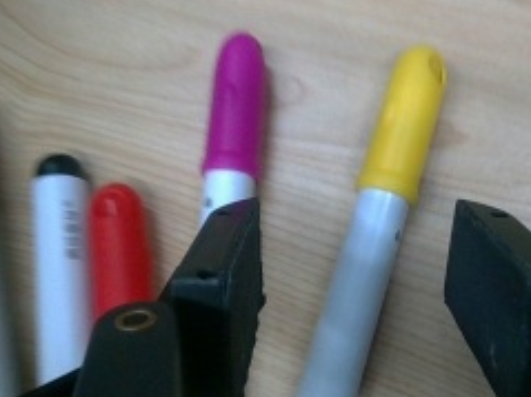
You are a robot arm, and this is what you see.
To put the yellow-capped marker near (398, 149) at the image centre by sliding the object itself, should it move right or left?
left
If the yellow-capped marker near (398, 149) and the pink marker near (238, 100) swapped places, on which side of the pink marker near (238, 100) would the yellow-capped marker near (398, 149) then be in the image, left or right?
left
